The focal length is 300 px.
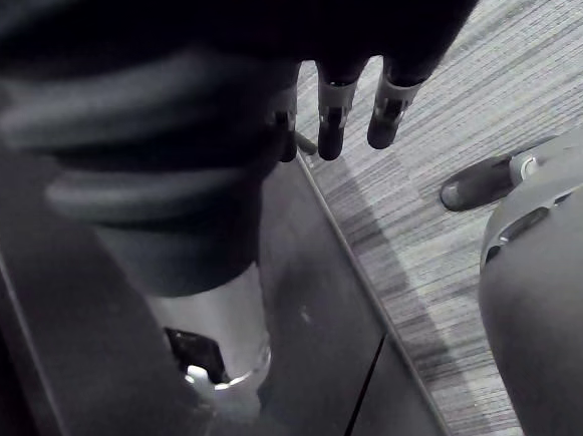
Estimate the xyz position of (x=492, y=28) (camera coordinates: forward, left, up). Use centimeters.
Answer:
(50.9, -32.5, 30.8)

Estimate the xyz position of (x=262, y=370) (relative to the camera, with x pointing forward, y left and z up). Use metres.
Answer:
(0.080, 0.008, -0.041)

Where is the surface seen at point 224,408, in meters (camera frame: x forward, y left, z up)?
(0.126, 0.029, -0.082)

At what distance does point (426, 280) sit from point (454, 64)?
14.91 inches

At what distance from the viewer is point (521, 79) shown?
1.620 ft

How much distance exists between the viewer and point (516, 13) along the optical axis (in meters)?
0.493

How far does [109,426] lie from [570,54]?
680 mm

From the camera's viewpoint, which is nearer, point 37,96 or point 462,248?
point 37,96

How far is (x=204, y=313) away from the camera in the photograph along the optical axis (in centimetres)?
6.3

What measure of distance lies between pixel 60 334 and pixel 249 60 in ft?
0.327

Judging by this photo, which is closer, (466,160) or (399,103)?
(399,103)

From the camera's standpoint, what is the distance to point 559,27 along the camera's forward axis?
0.470 meters

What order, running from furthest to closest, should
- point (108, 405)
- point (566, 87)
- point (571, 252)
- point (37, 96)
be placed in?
point (566, 87), point (571, 252), point (108, 405), point (37, 96)

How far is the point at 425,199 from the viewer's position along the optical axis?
1.843ft

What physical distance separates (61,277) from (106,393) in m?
0.041

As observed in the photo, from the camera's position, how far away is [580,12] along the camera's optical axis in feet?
1.499

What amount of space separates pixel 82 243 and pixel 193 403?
0.075m

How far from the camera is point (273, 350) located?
0.175 m

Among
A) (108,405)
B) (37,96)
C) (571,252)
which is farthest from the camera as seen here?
(571,252)

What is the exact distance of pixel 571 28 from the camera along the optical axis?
463mm

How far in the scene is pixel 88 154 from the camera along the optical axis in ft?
0.153

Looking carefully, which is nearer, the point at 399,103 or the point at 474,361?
the point at 399,103

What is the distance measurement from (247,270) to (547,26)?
2.131ft
